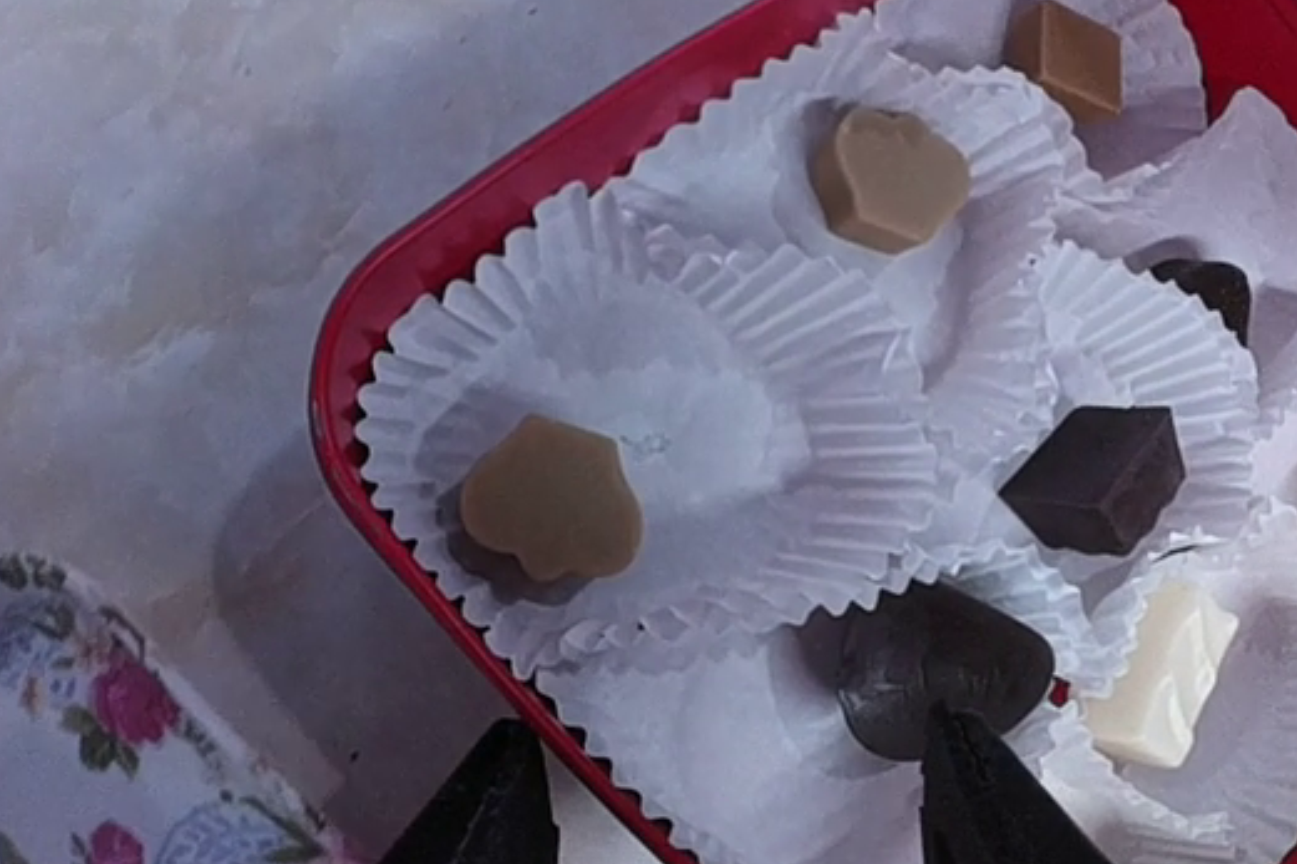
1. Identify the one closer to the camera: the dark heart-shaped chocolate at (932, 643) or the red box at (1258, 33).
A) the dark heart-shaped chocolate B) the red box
A
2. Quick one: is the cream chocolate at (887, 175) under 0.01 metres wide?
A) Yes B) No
B
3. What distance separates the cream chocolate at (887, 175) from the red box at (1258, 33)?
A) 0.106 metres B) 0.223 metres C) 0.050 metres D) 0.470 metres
A
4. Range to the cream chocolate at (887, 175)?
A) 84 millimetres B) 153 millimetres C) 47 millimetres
B
